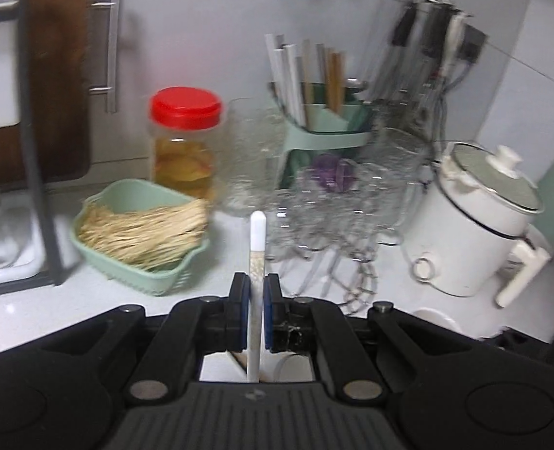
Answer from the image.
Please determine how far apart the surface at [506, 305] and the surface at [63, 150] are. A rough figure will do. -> 67 centimetres
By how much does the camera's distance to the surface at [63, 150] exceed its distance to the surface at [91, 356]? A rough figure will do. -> 29 centimetres
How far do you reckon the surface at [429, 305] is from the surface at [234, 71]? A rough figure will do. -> 45 centimetres
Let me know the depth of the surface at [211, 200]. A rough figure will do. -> 51 centimetres
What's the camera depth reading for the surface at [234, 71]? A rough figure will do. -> 50 centimetres
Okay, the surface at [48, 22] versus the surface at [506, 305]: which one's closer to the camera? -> The surface at [48, 22]
